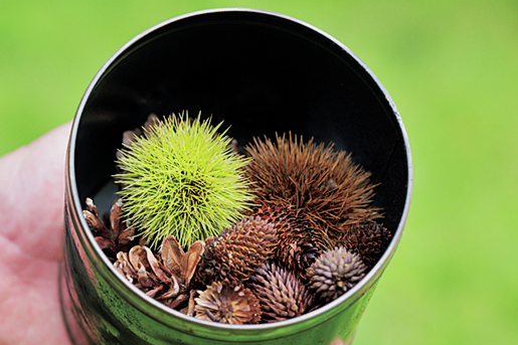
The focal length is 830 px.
(1) Would you mind estimating how wide the spiky husk @ <181, 180> is?
(A) 28 millimetres
(B) 178 millimetres
(C) 97 millimetres
(D) 52 millimetres
Solution: (D)
(2) How far does the camera sit from the spiky husk @ <181, 180>?
(A) 955 millimetres
(B) 542 millimetres
(C) 308 millimetres
(D) 1681 millimetres
Solution: (C)
